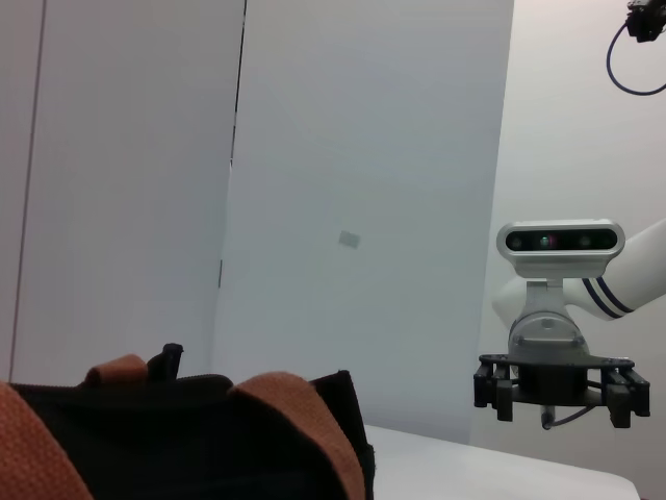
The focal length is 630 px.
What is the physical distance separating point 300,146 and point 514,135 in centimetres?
93.1

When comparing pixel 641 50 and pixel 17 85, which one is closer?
pixel 17 85

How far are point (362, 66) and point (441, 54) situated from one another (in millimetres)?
116

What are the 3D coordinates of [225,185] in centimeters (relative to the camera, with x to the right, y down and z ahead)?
(-15.5, -10.4, 97.8)

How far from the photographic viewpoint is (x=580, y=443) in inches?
68.94

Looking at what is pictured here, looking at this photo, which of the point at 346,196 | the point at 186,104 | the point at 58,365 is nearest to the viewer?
the point at 58,365

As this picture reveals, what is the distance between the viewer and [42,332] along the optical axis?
639 mm

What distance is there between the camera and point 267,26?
0.979m

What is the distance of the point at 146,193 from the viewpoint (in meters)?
0.775

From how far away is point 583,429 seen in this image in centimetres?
175.0

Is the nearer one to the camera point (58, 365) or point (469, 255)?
point (58, 365)

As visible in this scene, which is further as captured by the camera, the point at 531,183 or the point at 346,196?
the point at 531,183

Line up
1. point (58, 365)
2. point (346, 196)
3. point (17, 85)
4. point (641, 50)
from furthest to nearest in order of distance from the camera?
point (641, 50)
point (346, 196)
point (58, 365)
point (17, 85)

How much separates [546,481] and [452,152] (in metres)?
0.457

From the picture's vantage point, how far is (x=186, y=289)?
901 mm

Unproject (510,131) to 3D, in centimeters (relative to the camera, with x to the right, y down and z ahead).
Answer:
(49.6, -32.7, 171.5)

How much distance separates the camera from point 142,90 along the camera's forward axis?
74.2 cm

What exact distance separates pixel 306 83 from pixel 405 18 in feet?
0.568

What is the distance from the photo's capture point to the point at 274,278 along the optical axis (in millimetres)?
978

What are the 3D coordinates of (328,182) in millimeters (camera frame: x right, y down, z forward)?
(3, -107, 962)

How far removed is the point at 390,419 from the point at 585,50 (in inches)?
47.90

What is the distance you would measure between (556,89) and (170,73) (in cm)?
121.5

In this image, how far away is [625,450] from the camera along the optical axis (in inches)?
67.90
